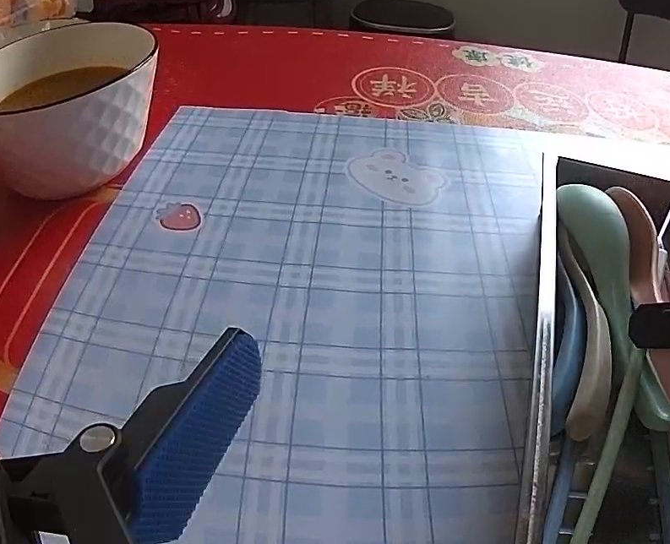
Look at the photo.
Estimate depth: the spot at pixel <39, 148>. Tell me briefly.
0.258 m, roughly.
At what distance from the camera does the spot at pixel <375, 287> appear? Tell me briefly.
Approximately 0.256 m.
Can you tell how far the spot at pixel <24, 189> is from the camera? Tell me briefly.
0.287 m from the camera.
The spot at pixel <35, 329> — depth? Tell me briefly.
The camera is 0.229 m from the spot at pixel <35, 329>.
